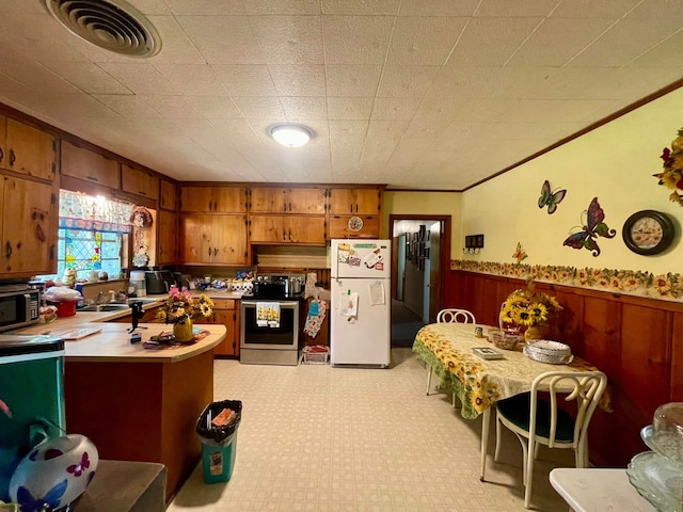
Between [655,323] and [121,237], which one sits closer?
[655,323]

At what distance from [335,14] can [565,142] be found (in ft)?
7.22

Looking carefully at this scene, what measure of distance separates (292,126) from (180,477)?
2500 mm

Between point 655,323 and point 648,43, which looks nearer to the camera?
point 648,43

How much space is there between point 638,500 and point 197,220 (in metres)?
4.60

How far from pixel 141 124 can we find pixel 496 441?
3636mm

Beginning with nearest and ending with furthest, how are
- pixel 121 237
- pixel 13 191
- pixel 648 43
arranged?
pixel 648 43 → pixel 13 191 → pixel 121 237

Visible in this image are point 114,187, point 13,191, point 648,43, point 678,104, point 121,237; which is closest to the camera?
point 648,43

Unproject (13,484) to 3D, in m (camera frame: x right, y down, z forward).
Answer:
(-0.75, 0.52, 0.66)

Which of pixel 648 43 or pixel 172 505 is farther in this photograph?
pixel 172 505

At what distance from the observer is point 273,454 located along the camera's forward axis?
209 cm

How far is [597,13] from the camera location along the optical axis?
1.16 metres

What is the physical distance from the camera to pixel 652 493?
2.63 feet

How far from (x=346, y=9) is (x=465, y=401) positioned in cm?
222

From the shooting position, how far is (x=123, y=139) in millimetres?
2568

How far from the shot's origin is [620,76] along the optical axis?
1.54 meters

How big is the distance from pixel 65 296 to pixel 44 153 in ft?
3.85

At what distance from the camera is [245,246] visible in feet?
13.6

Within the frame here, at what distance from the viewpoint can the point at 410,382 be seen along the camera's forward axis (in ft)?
10.7

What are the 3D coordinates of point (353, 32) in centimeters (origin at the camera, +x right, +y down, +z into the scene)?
(5, -99, 128)

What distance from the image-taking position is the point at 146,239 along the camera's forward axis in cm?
372

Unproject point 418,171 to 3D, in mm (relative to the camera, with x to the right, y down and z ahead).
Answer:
(910, -998, 3402)

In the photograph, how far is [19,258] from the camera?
2.09m
